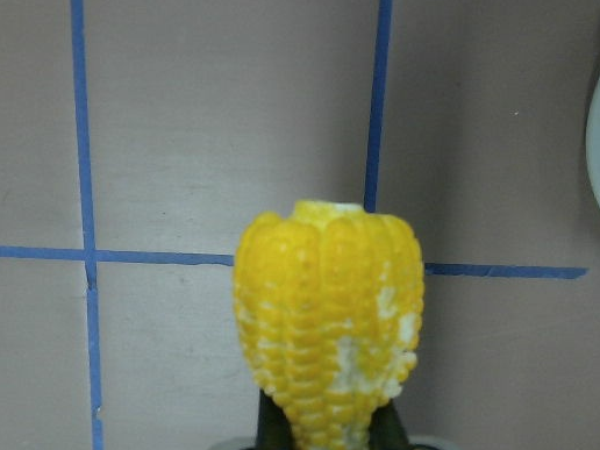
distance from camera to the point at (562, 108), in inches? ~17.2 in
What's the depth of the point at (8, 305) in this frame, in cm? ~48.1 cm
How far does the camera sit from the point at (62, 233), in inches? ~18.3 in
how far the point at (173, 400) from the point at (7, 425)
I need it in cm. ~16.6 cm
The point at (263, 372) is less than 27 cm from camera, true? yep
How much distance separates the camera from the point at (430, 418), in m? ~0.502 m
